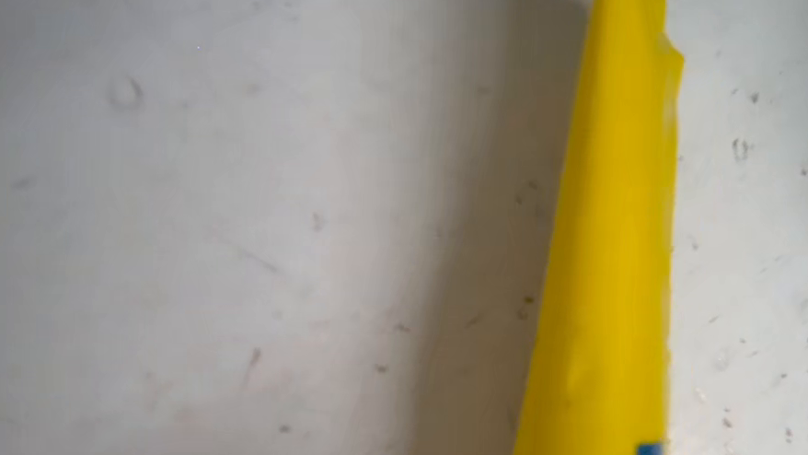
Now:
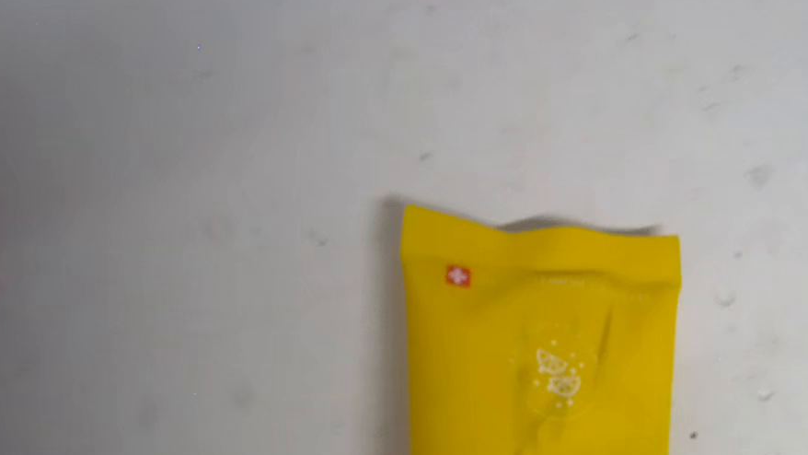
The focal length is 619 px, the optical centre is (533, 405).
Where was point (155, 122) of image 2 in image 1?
out of view
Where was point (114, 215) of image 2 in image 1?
out of view
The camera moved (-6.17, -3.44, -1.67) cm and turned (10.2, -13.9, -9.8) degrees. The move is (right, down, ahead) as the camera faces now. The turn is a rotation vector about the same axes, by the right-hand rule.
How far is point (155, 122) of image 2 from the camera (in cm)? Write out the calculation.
In image 1: out of view, so can't triangulate
Depth by eye ≈ 9.2 cm
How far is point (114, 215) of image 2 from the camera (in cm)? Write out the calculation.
In image 1: out of view, so can't triangulate
Depth by eye ≈ 9.1 cm
